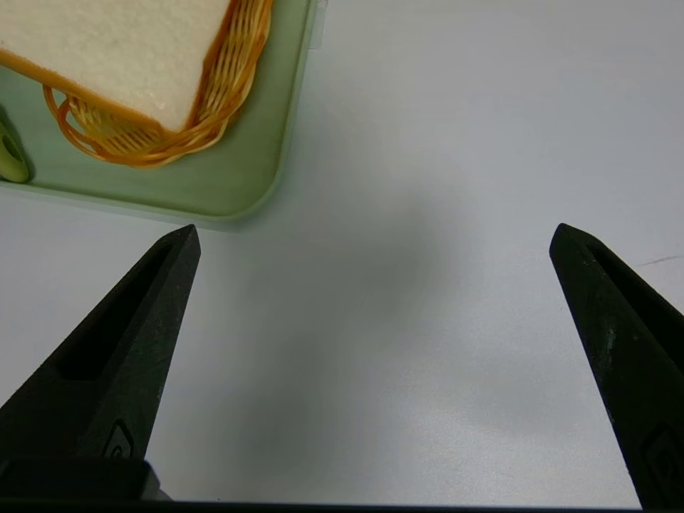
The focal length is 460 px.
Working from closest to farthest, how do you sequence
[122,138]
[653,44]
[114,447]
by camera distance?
[114,447] < [122,138] < [653,44]

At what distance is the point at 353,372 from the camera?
23.7cm

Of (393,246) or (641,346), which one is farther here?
(393,246)

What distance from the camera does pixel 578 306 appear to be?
0.10 m

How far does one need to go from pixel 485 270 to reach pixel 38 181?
25.7cm

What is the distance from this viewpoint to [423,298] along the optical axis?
0.24 m

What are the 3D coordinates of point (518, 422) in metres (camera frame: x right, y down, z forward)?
(0.086, 0.081, 0.226)

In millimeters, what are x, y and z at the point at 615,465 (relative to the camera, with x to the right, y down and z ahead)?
(130, 99, 219)

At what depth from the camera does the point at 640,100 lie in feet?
0.78

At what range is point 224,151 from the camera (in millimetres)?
255

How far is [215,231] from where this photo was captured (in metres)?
0.25

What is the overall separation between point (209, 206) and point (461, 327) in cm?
14.8

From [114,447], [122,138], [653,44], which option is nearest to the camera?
[114,447]

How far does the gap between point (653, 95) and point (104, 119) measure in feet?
0.90

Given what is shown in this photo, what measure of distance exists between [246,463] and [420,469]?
89 mm

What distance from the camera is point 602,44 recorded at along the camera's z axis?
0.24 meters

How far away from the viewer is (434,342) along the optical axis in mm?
234

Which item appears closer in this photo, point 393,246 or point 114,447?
point 114,447

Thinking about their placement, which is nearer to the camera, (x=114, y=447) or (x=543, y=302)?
(x=114, y=447)

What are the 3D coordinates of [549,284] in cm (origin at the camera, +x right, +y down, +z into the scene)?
(10.4, 1.4, 23.2)

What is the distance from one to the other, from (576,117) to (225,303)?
0.21 m

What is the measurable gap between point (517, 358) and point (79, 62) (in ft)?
0.80

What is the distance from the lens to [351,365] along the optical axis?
0.24 meters
